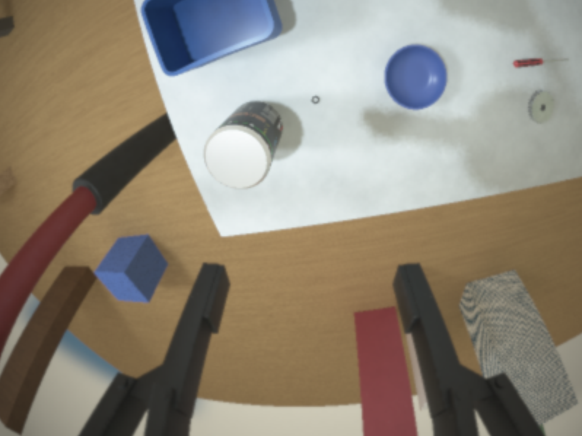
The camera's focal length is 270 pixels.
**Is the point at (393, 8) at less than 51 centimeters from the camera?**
Yes.

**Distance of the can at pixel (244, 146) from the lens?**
Its depth is about 26 centimeters.

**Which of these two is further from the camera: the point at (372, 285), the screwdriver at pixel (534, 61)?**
Farther: the point at (372, 285)

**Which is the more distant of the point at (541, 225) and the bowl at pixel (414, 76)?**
Probably the point at (541, 225).

